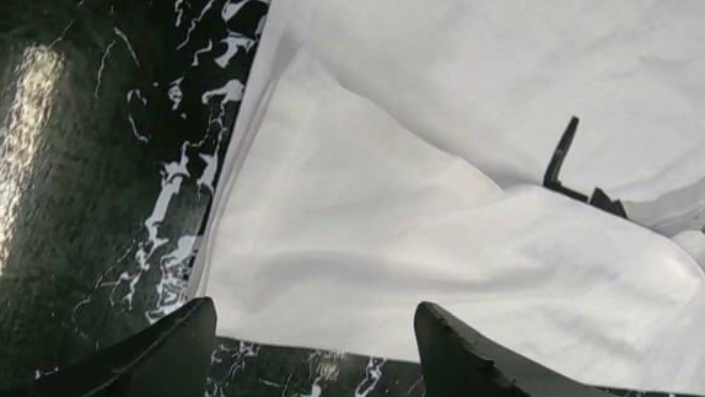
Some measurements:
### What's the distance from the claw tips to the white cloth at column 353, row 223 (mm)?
117

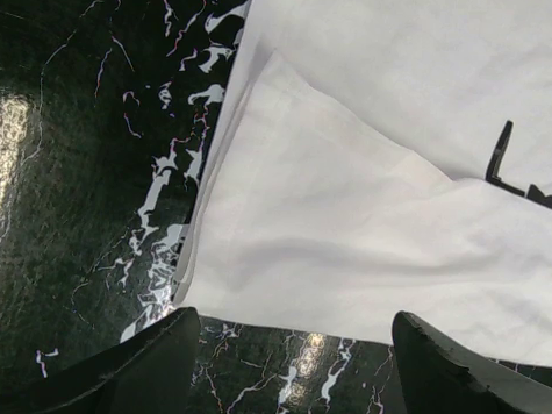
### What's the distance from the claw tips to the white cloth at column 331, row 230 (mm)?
141

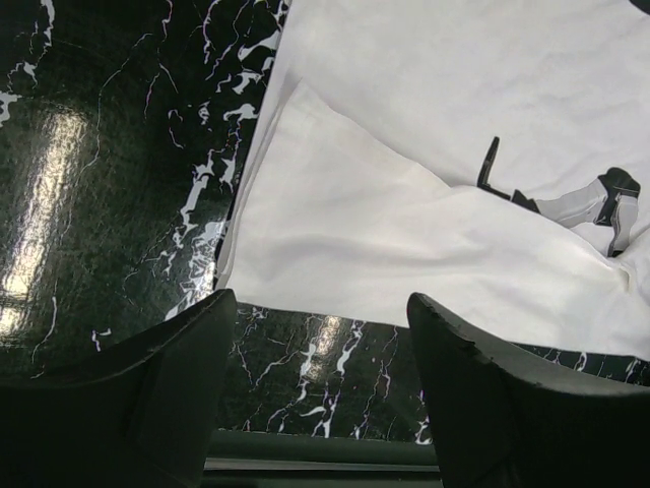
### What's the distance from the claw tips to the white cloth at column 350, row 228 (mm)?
149

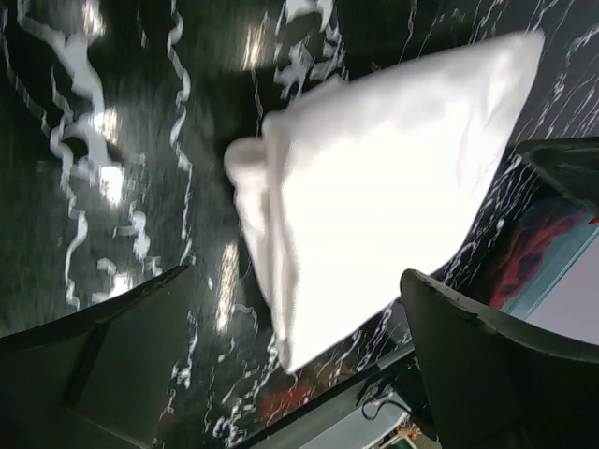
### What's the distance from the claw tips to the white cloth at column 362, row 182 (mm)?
82

